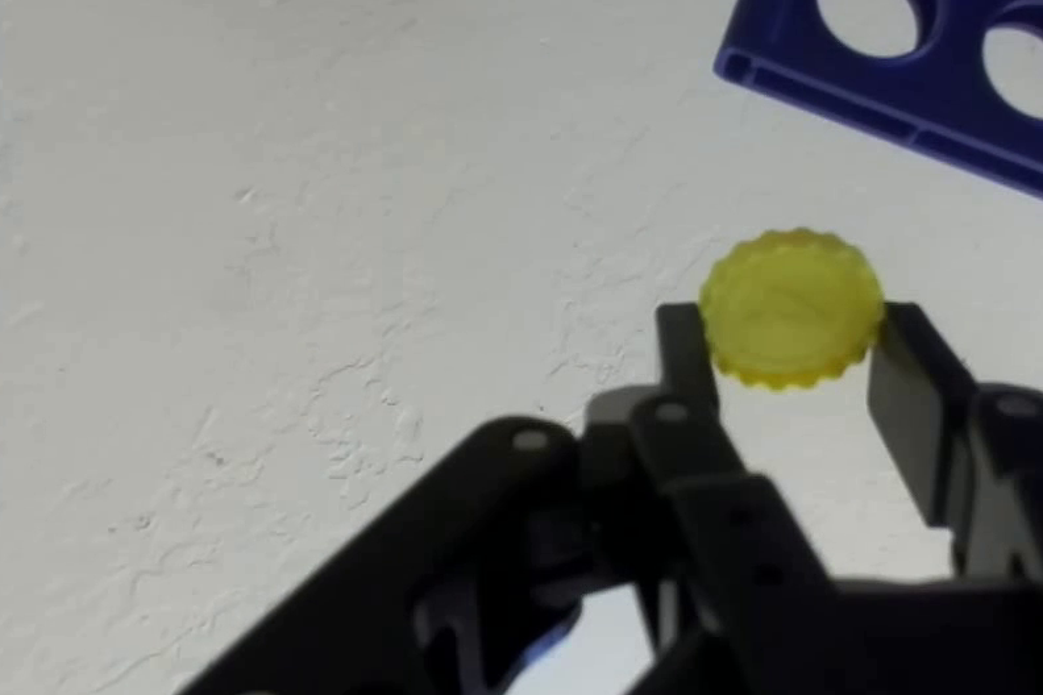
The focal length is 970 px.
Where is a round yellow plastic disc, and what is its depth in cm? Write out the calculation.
Pixel: (792, 294)
Opposite edges: (784, 232), (798, 386)
Apparent span = sqrt((798 - 784)^2 + (386 - 232)^2) = 155 px
Physical span ≈ 2.8 cm
Distance = focal length * physical span / apparent span = 970 * 2.8 / 155 = 17.5 cm
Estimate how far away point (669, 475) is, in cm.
10.9
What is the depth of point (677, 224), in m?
0.372
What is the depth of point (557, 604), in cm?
11.9
